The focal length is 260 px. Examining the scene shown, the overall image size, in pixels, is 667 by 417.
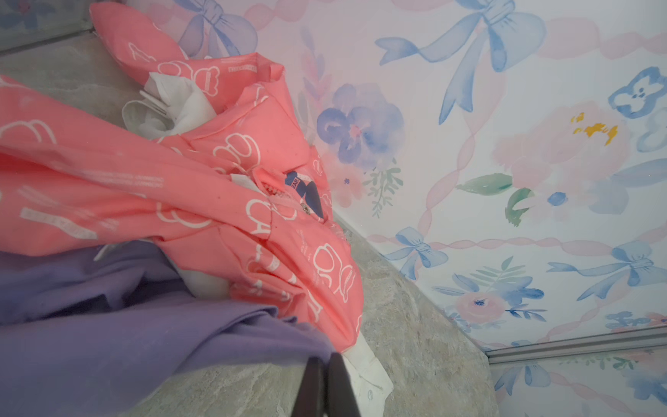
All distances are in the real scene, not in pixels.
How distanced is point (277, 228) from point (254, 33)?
34.4 cm

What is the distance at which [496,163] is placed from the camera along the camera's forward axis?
0.45 m

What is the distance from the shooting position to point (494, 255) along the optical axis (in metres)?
0.58

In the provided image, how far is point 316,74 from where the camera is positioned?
16.26 inches

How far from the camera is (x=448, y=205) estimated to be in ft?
1.71

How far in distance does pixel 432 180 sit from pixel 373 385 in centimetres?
34.9

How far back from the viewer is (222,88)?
0.30 meters

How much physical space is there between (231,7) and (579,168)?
0.59 meters

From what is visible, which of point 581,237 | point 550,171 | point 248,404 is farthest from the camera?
point 581,237

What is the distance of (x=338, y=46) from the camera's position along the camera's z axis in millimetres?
386

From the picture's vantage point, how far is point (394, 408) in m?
0.43

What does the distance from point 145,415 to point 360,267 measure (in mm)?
386

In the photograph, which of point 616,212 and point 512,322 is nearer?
point 616,212

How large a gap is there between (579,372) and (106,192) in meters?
1.02

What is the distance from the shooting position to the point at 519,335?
2.451ft

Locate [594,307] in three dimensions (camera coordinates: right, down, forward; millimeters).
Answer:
(618, 221, 622)

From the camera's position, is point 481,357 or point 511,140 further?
point 481,357

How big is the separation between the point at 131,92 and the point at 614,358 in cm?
113.1

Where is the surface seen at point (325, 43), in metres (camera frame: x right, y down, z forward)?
(-0.013, -0.225, 0.385)

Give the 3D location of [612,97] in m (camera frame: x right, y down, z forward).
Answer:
(0.382, -0.141, 0.372)

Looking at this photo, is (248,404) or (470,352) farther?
(470,352)

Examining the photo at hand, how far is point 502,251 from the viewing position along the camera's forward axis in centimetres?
57.1

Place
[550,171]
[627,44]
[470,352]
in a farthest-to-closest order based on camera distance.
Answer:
[470,352]
[550,171]
[627,44]
